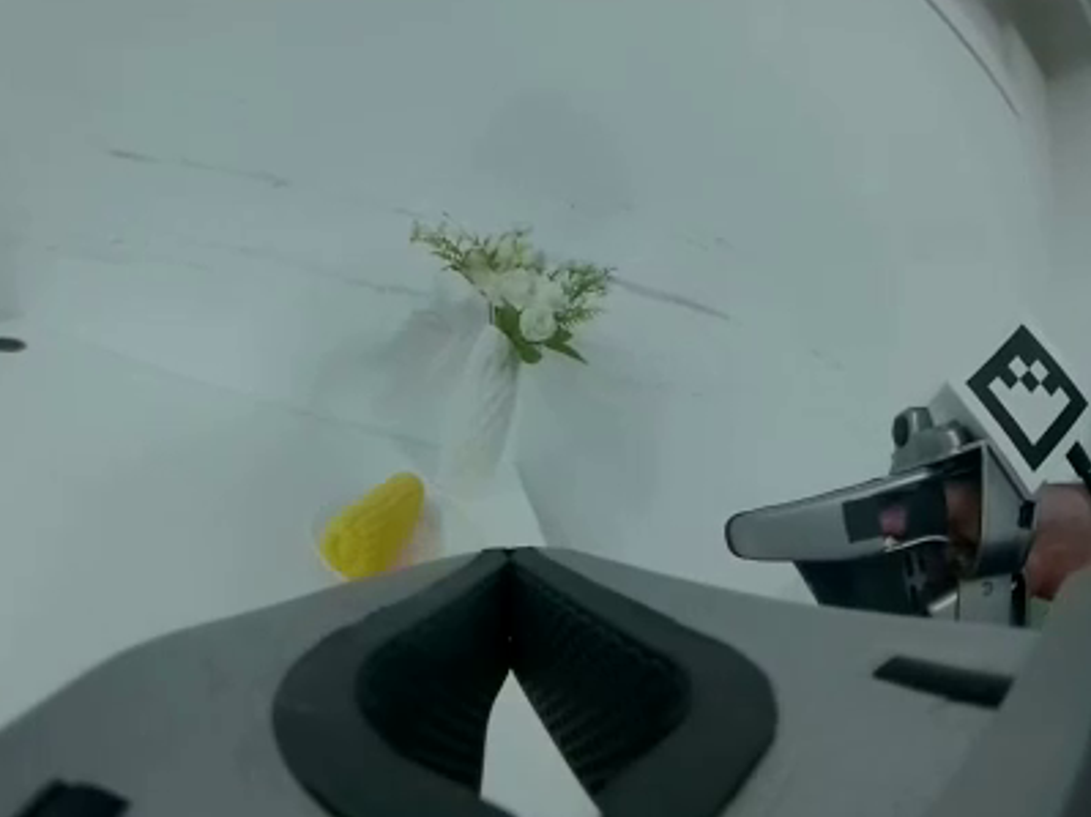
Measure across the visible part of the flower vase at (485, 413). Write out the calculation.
True size ≈ 8.0 cm
Endpoints: (447, 406), (514, 419)
Apparent size = sqrt((514 - 447)^2 + (419 - 406)^2) = 68 px
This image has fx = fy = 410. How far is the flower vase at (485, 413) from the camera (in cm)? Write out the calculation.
Depth = focal length * true size / apparent size = 410 * 8.0 / 68 = 48.2 cm
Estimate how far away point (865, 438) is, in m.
0.761
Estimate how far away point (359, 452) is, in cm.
52.2
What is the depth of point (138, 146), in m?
0.477
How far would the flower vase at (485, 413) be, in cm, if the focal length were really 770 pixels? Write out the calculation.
Depth = focal length * true size / apparent size = 770 * 8.0 / 68 = 90.6 cm
